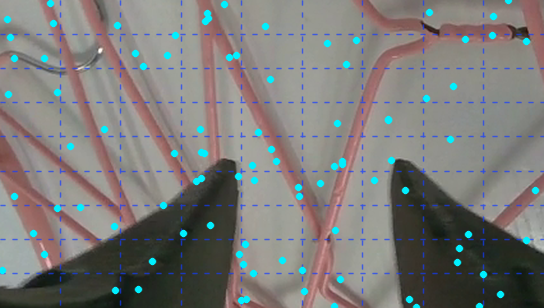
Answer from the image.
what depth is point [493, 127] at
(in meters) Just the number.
0.171

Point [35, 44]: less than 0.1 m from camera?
no

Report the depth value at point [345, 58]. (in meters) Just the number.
0.179

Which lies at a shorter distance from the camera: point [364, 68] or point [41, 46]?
point [364, 68]

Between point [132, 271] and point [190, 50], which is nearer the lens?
point [132, 271]

